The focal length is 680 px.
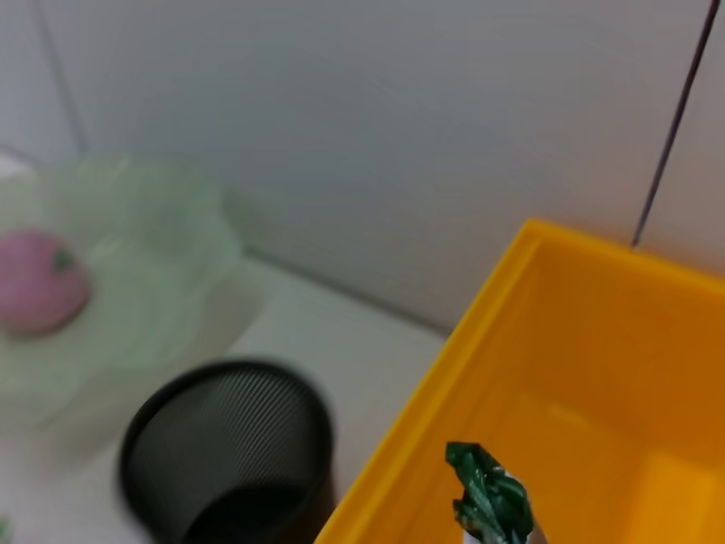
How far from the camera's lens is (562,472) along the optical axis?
14.49 inches

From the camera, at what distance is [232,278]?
485 millimetres

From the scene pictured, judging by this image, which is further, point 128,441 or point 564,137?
point 564,137

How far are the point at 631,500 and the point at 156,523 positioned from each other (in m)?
0.236

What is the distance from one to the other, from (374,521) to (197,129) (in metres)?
0.284

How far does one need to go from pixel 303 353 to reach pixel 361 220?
0.305 ft

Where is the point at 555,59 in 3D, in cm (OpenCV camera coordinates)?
(7.9, -9.1, 29.4)

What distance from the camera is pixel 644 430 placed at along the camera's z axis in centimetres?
37.7

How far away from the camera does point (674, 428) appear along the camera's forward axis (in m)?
0.366

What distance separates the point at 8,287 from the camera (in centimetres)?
41.7

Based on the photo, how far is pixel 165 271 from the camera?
48.1 cm

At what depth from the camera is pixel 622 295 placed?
1.104 feet

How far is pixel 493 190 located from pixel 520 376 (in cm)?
11.1

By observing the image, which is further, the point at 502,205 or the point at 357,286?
the point at 357,286

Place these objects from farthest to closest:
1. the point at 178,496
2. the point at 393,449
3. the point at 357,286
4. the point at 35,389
the point at 357,286, the point at 35,389, the point at 178,496, the point at 393,449

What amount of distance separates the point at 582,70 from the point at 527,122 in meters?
0.037

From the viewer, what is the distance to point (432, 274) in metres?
0.415

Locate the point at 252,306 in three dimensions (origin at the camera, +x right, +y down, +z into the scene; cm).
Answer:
(-8.0, 2.2, 46.5)

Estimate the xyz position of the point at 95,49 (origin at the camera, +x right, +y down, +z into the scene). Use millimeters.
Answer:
(-172, -141, 435)

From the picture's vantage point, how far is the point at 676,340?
335mm

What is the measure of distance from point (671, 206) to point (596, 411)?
0.129 m

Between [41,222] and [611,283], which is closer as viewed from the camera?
[611,283]

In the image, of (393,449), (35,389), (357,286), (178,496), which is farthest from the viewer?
(357,286)
